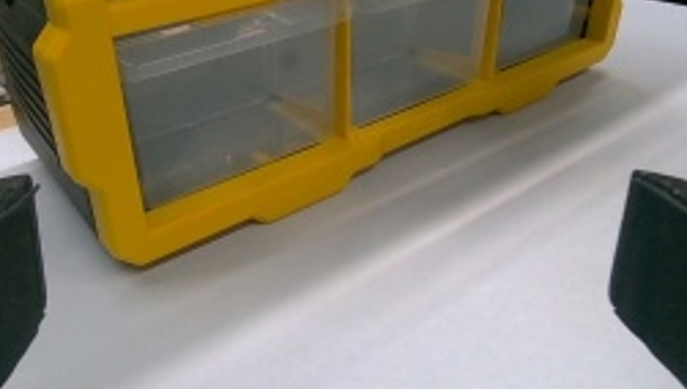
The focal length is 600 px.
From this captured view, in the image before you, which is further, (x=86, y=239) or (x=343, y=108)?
(x=343, y=108)

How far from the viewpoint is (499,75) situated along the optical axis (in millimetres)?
394

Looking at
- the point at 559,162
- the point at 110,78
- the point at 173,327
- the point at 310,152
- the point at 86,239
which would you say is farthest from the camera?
the point at 559,162

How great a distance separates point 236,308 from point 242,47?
10.8cm

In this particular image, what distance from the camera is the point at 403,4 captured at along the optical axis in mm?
295

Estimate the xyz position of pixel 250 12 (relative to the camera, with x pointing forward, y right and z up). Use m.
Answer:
(0.242, -0.039, 0.076)

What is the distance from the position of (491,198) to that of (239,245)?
0.132 metres

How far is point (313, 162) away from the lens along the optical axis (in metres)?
0.301

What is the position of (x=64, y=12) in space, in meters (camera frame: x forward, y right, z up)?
(0.187, -0.094, 0.061)

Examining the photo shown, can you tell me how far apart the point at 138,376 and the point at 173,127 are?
0.103m

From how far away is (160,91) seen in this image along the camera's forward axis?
239 mm

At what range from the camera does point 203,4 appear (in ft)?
0.740

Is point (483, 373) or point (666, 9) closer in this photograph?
point (483, 373)

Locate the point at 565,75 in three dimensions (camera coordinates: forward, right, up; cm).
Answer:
(43.1, 15.2, 8.3)

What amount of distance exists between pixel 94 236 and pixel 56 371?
0.083 meters

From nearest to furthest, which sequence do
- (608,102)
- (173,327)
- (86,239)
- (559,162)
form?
(173,327) → (86,239) → (559,162) → (608,102)

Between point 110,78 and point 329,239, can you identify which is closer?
point 110,78

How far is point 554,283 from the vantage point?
0.266 metres

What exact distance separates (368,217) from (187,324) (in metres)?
0.108

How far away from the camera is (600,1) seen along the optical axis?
442 mm

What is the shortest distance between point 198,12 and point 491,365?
0.172 meters

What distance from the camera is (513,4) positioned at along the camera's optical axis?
386 mm

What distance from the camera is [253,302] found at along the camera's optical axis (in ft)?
0.815
